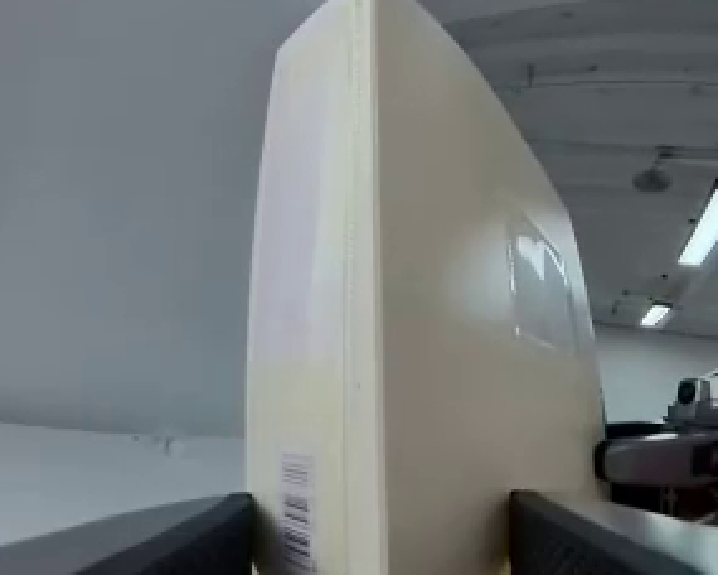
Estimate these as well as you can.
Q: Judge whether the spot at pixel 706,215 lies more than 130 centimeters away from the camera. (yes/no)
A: Yes
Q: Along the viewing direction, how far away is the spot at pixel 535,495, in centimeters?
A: 8.1 centimeters
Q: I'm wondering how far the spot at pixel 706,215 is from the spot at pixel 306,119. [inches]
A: 107.8 inches
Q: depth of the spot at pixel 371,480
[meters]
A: 0.062 meters
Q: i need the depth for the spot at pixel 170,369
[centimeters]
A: 108.3 centimeters
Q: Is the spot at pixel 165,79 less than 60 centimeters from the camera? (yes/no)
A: No
